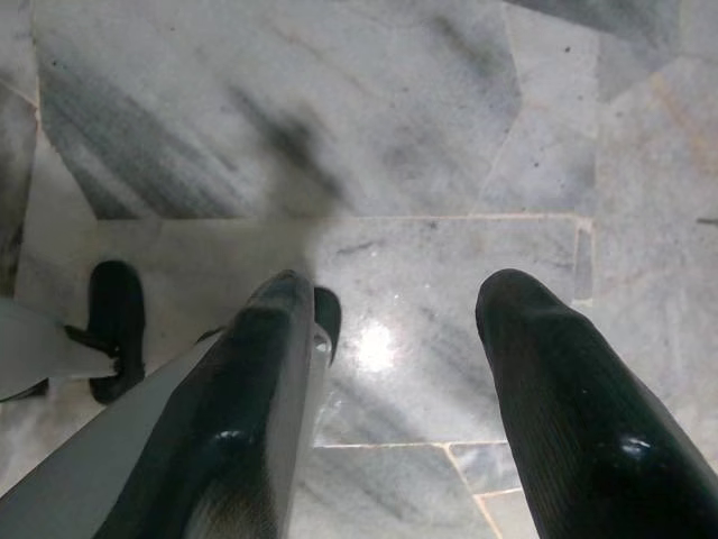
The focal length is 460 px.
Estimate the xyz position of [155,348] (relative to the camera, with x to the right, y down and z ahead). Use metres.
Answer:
(-0.277, 0.120, 0.629)

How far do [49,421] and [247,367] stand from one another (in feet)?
2.372

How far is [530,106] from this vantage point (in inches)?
25.49

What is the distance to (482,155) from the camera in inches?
25.30

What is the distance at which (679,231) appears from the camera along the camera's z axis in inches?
26.10

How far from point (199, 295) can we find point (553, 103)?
569 mm

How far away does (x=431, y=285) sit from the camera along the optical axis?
25.20 inches

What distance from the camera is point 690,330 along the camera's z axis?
668mm

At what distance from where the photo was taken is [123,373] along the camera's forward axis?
2.015 ft

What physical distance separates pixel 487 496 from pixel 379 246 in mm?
387

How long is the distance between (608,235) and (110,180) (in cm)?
70.9

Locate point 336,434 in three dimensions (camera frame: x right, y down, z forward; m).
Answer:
(-0.029, 0.240, 0.636)

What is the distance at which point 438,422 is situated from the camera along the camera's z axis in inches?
25.23

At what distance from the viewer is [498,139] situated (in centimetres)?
64.4

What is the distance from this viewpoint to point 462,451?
641 millimetres

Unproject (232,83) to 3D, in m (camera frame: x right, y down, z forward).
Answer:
(-0.171, -0.247, 0.634)

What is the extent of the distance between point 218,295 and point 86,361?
0.565ft

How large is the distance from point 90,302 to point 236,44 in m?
0.406
